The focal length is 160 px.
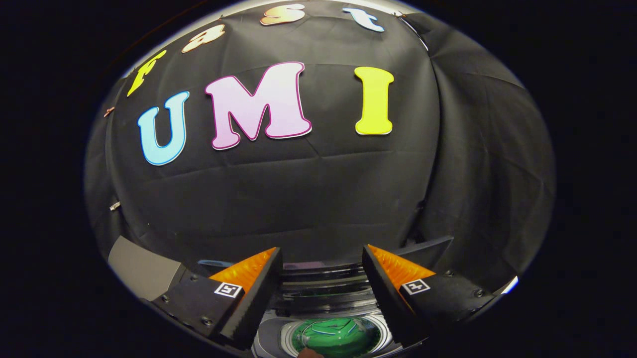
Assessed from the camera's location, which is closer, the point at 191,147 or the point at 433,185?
the point at 191,147

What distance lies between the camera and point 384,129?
0.535 meters

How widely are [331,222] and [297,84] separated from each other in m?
0.602

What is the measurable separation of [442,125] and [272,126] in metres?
0.697

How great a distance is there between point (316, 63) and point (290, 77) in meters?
0.109

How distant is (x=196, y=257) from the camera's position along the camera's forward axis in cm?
61.3

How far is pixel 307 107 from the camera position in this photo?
46.7cm

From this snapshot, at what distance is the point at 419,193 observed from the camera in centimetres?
67.0

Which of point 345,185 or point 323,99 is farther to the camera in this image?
point 345,185

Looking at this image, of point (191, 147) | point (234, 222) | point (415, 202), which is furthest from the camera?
point (415, 202)

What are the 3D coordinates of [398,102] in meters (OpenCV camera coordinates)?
(0.292, -0.366, 0.496)

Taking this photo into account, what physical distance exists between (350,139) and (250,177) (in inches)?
14.78

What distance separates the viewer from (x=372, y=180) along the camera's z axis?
1.989ft

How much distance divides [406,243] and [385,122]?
0.739 meters

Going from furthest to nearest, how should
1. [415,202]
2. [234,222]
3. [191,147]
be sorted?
[415,202] > [234,222] > [191,147]

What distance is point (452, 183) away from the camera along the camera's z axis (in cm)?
53.4

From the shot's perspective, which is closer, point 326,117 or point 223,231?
point 326,117

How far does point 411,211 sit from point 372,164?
1.179 feet

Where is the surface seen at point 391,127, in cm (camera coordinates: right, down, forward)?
(26.2, -25.2, 53.5)

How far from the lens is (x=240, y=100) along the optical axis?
0.415 meters

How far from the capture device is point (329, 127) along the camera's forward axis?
1.658ft

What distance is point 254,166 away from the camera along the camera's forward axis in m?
0.518

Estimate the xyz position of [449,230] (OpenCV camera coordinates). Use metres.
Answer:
(0.573, 0.231, 0.538)
